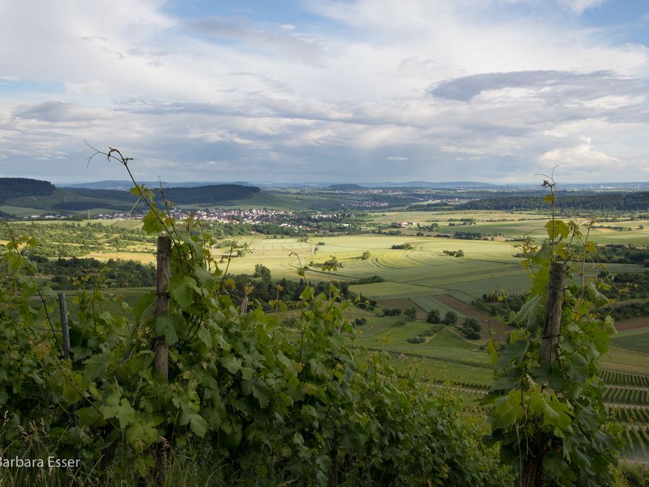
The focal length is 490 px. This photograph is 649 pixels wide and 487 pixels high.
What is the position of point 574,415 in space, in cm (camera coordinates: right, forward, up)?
(177, 346, -122)

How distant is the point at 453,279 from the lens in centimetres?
7087

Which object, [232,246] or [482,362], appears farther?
[482,362]

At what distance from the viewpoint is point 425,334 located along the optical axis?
174ft

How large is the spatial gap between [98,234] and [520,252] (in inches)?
3009

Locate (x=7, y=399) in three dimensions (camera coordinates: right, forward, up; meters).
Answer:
(-2.84, 4.40, -1.39)

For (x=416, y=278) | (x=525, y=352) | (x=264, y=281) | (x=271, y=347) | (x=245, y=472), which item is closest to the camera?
(x=525, y=352)

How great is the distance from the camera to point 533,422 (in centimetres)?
361

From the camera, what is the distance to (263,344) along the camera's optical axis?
4.70 m

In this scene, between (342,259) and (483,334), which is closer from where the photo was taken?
(483,334)

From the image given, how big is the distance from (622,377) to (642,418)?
738 centimetres

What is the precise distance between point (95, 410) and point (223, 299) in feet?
4.51

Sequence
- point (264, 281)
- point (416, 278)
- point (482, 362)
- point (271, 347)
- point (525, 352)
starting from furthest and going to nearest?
point (416, 278), point (482, 362), point (264, 281), point (271, 347), point (525, 352)

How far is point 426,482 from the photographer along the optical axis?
569 cm

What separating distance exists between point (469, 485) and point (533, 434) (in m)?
2.92

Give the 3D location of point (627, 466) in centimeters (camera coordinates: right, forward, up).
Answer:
(1550, 2502, -1144)

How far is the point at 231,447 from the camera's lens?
165 inches

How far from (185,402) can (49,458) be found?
872 mm

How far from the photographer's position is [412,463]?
5.62 meters

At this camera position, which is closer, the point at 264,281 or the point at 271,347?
the point at 271,347

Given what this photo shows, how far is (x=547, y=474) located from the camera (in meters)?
3.73

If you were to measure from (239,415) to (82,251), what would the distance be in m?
33.4

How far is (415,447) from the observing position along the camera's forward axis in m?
5.69
